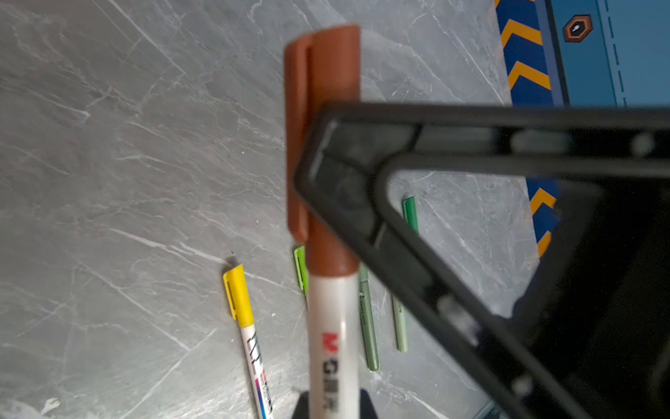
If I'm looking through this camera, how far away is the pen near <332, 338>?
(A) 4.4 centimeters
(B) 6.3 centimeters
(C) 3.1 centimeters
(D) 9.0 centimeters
(B)
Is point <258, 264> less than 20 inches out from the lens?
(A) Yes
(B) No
(A)
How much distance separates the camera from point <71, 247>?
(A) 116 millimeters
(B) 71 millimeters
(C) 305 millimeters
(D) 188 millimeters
(D)
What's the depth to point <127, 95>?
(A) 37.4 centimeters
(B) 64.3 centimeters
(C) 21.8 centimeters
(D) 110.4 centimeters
(C)
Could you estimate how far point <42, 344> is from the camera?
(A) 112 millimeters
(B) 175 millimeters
(B)
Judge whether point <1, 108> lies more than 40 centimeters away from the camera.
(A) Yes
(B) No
(B)
